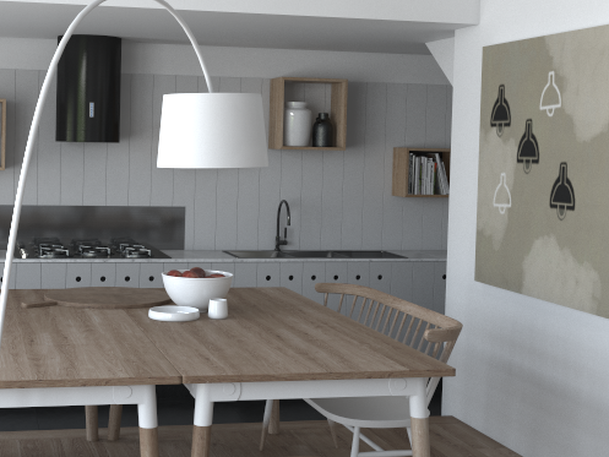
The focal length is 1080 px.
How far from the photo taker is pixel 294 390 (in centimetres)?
361

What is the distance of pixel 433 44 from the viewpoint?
6811 mm

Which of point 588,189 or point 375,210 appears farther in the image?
point 375,210

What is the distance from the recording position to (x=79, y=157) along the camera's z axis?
713 cm

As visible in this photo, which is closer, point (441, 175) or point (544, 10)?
point (544, 10)

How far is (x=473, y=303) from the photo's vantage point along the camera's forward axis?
233 inches

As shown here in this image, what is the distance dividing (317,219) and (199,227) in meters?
0.86

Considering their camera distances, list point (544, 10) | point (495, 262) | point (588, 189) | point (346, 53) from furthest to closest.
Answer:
point (346, 53) > point (495, 262) > point (544, 10) > point (588, 189)

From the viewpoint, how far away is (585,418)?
488cm

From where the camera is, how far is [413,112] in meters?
7.82

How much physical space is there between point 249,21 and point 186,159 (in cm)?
191

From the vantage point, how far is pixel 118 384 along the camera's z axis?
3.36 m

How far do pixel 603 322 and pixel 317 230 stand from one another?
3.18 m

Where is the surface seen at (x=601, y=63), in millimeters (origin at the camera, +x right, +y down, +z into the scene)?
(1238, -697, 4651)

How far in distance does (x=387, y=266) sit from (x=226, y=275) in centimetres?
259

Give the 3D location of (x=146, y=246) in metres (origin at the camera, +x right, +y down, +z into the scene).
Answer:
(-1.08, 0.13, 7.32)

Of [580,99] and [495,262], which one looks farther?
[495,262]

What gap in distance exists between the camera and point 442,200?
313 inches

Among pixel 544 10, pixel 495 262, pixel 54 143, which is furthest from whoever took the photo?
pixel 54 143

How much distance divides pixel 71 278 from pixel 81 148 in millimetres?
988

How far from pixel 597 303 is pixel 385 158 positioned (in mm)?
3266

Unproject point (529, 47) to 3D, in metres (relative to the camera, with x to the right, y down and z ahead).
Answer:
(1.06, -0.86, 5.21)

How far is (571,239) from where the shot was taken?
4.87 m
